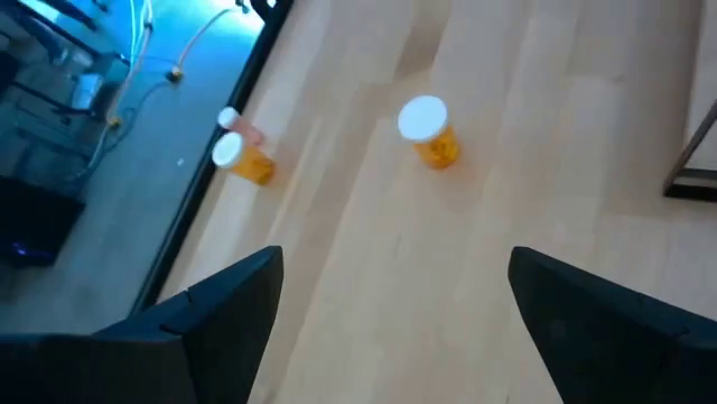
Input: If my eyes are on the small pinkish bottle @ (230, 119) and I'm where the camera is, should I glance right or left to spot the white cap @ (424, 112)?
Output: right
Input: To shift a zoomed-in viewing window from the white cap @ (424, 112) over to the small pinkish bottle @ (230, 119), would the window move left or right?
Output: left
